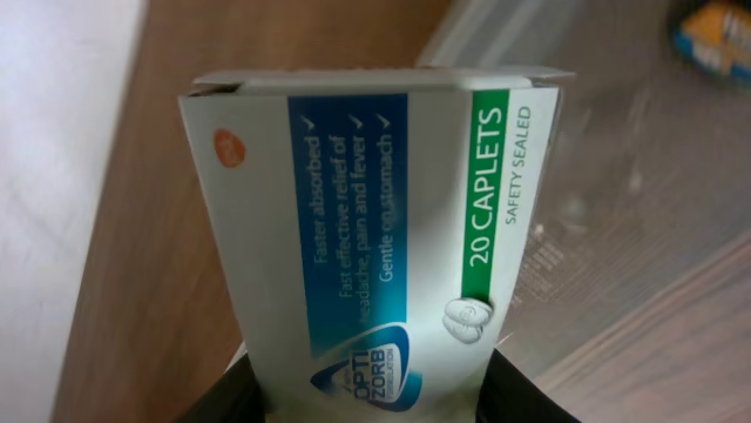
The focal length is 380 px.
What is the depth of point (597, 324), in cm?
19.2
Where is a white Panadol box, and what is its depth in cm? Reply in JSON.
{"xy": [369, 166], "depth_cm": 5.4}
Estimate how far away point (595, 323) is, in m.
0.19
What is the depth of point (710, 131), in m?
0.15
